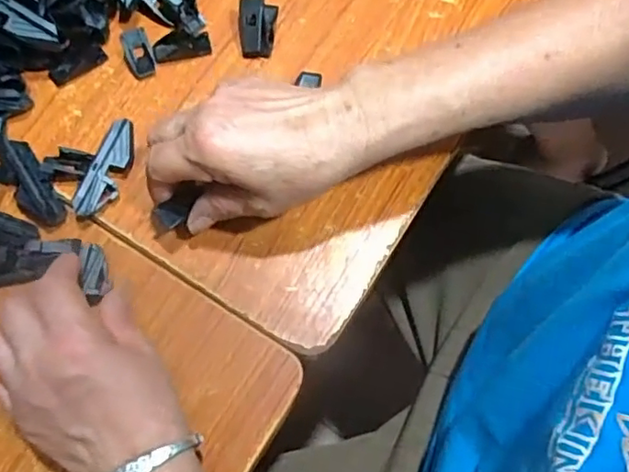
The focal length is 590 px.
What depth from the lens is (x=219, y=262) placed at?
0.383 meters

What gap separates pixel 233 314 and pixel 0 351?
0.437 feet

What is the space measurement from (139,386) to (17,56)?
0.817 ft

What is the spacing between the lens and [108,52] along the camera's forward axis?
0.437 metres

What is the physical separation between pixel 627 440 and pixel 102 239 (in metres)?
0.316

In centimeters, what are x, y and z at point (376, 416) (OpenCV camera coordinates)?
(9.6, 28.4, 93.9)

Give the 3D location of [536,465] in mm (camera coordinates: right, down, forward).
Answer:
(97, 100, 263)

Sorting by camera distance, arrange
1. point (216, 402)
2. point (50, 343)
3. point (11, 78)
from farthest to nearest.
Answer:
1. point (11, 78)
2. point (216, 402)
3. point (50, 343)

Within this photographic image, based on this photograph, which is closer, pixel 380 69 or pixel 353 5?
pixel 380 69

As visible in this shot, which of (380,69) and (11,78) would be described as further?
(11,78)

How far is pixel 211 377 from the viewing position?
365mm

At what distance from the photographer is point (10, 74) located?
40.6 centimetres

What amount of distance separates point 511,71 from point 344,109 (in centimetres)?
8.9

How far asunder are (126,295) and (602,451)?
0.280 meters

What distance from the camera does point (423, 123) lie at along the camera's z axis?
0.315 metres

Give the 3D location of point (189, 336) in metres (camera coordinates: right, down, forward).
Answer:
(-0.079, 0.063, 0.371)

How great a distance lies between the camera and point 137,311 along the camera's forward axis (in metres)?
0.378

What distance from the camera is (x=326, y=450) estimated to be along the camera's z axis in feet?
1.578

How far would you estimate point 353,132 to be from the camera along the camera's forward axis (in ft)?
1.035

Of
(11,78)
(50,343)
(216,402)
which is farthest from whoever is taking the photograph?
(11,78)

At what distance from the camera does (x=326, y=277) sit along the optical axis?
38.1cm

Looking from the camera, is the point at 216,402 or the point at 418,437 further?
the point at 418,437

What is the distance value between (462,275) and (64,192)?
31.1 centimetres
